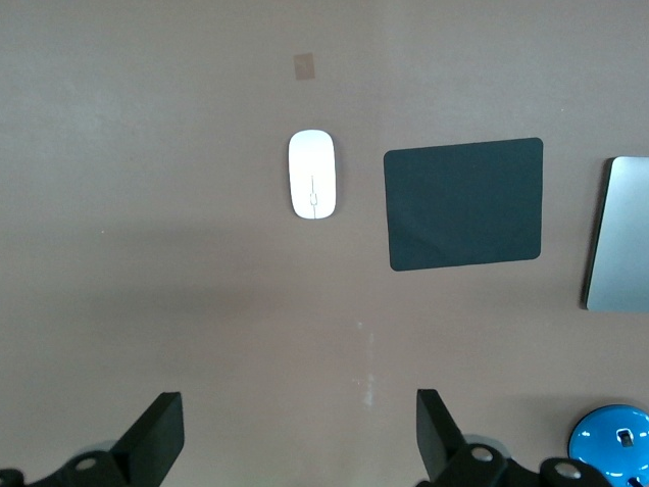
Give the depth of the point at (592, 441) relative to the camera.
22.8 in
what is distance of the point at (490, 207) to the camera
20.7 in
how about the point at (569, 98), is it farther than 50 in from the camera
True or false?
false
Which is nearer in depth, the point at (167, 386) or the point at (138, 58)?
the point at (138, 58)
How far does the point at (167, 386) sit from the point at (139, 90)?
16.4 in
